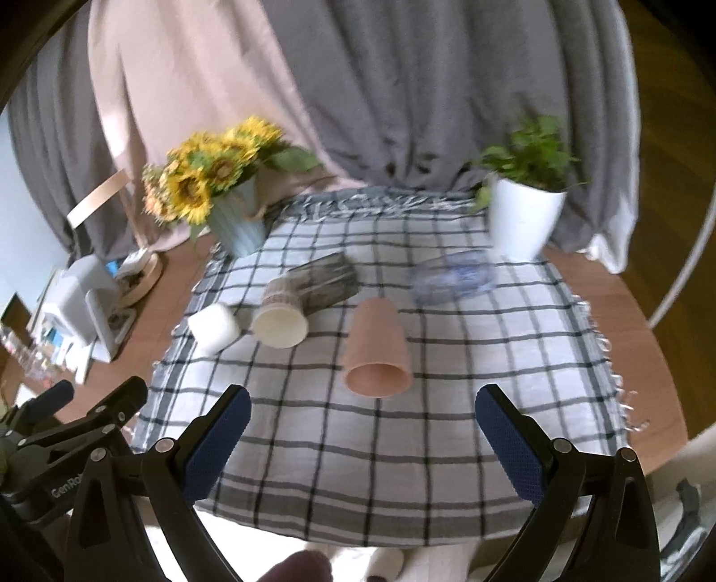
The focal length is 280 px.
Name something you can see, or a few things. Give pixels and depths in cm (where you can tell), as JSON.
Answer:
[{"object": "dark translucent cup", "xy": [329, 281], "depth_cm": 39.7}, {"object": "checked cloth", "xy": [380, 438], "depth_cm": 28.6}, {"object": "sunflower vase", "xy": [236, 224], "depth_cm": 48.4}, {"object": "clear bluish cup", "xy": [452, 276]}, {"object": "paper cup", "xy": [282, 320], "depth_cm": 35.6}, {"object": "pink cup", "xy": [378, 352], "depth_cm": 28.3}]

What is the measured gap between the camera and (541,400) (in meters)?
0.284

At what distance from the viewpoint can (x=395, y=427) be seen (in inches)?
11.55

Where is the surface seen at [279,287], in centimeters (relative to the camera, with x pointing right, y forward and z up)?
(-11.9, 38.2, 2.9)

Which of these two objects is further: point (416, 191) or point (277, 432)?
point (416, 191)

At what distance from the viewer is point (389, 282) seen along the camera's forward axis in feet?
1.481

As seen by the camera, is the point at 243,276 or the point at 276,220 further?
the point at 276,220

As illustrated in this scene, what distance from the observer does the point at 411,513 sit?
223 millimetres

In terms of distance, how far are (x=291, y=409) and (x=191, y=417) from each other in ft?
0.512

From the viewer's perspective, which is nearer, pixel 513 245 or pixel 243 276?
pixel 513 245

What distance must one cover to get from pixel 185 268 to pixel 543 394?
755mm

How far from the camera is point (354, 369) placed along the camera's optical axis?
30.8cm

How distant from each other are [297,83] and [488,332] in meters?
0.616

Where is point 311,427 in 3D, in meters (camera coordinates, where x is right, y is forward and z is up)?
(-0.060, 0.302, -0.142)

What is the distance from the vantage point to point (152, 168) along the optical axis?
1.085 ft

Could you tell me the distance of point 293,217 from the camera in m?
0.619

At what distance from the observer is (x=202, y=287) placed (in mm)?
500

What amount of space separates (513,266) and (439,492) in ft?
1.312
